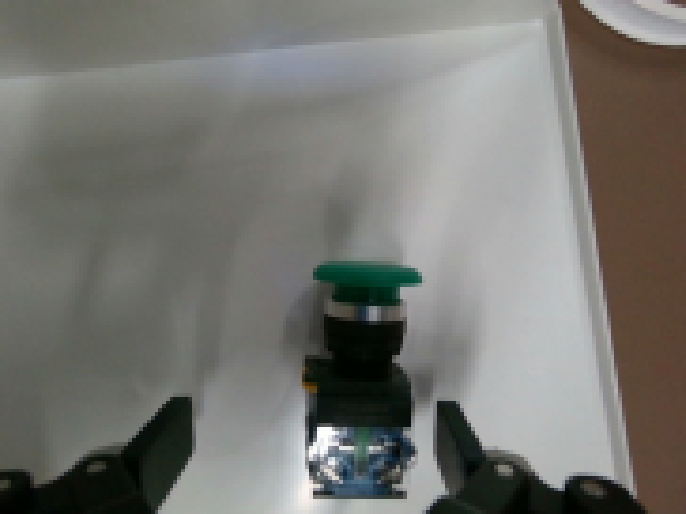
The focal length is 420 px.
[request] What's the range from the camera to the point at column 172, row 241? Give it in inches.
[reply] 6.6
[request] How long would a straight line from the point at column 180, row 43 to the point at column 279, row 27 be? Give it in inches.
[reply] 1.6
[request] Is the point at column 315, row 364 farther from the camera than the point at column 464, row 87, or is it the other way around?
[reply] point at column 464, row 87
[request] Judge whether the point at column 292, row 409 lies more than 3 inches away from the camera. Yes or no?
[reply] yes
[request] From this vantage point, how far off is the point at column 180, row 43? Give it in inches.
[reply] 6.6
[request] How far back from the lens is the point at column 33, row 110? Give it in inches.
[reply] 6.5
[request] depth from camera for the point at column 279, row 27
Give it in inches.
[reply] 6.6
